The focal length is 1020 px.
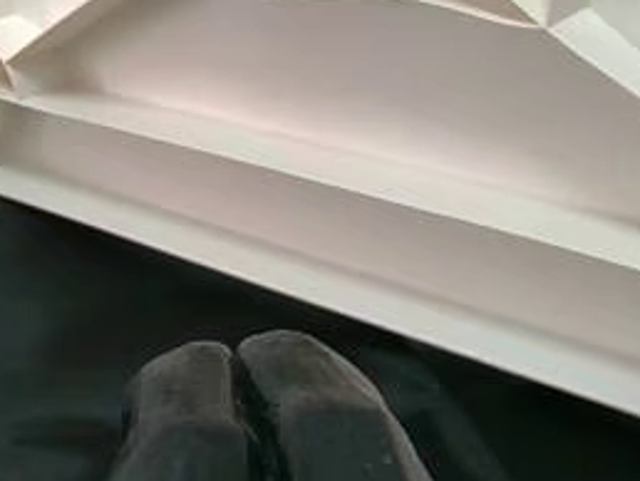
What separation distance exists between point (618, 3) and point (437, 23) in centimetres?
5.3

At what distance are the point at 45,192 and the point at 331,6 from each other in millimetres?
184

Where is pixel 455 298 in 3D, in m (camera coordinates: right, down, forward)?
(0.047, 0.021, 0.375)

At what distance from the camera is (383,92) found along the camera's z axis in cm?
36.8

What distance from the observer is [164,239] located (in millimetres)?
432

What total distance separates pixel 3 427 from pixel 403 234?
156 millimetres

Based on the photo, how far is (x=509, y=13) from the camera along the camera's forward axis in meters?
0.311

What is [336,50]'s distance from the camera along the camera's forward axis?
36.8cm

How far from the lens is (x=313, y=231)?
0.393 m

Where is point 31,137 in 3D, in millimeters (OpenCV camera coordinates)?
(-135, -49, 460)

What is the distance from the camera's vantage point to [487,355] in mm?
364

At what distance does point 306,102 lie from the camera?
392 mm

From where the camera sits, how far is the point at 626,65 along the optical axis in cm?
31.0

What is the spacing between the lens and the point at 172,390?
0.081m

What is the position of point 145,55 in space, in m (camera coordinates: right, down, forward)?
(-0.074, -0.079, 0.426)

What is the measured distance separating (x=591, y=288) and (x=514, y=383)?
0.166 feet

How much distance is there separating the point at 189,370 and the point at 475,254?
278 millimetres

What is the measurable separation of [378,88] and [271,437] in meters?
0.303
